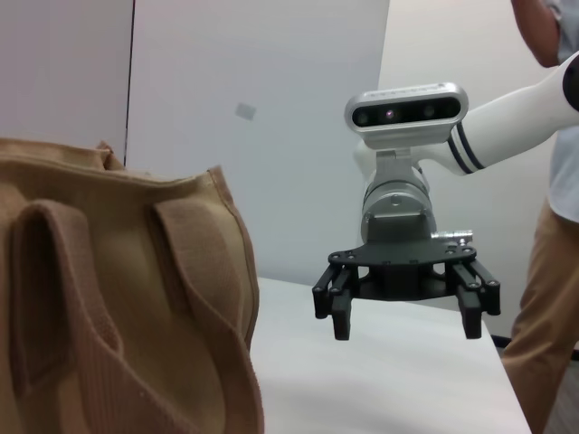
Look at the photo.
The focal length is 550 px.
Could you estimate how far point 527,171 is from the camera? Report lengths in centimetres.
217.2 cm
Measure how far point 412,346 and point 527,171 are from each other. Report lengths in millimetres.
1711 mm
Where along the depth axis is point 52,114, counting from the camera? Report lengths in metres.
0.734 m
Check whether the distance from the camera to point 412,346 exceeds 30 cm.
yes
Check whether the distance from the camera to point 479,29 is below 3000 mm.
yes
